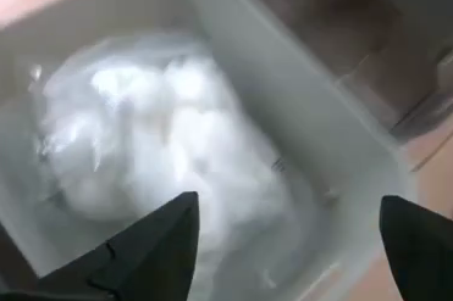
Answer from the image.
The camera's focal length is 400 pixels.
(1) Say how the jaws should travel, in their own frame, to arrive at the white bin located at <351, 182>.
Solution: right by 1.5 in, down by 1.2 in, forward by 3.2 in
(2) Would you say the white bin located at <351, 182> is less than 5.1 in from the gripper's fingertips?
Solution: yep
